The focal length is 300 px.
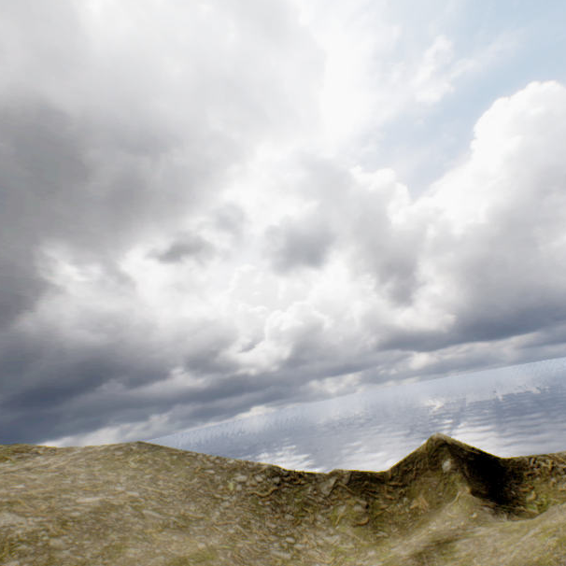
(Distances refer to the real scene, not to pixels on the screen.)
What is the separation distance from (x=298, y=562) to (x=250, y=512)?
600 centimetres

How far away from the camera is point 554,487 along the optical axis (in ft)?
72.9

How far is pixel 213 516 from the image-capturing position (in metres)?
20.8

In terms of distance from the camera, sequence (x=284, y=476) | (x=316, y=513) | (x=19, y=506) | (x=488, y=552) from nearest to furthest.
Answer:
(x=488, y=552), (x=19, y=506), (x=316, y=513), (x=284, y=476)

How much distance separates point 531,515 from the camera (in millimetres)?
19781

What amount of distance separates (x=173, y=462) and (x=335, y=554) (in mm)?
16838

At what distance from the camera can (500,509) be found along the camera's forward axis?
1973 centimetres

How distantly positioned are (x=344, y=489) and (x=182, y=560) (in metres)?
16.7

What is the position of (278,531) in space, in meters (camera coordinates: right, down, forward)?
(-0.28, 18.23, 21.16)

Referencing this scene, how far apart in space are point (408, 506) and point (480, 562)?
1370 cm

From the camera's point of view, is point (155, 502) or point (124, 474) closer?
point (155, 502)

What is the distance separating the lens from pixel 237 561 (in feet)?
51.4

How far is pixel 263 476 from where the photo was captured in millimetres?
27464

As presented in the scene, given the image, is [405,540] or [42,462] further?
[42,462]

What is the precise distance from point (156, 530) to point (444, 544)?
50.0ft

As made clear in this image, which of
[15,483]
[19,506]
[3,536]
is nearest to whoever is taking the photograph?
[3,536]

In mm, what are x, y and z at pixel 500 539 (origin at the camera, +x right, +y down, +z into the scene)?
(9612, 11446, 12766)

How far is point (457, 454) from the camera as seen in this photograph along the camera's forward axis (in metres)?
25.2

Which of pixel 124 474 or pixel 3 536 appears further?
pixel 124 474

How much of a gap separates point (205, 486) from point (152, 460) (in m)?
6.69

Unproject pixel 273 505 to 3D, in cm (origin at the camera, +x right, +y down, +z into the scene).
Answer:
(-79, 1870, 2430)

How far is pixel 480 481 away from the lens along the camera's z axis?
22.7 meters

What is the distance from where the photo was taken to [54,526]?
14204 mm
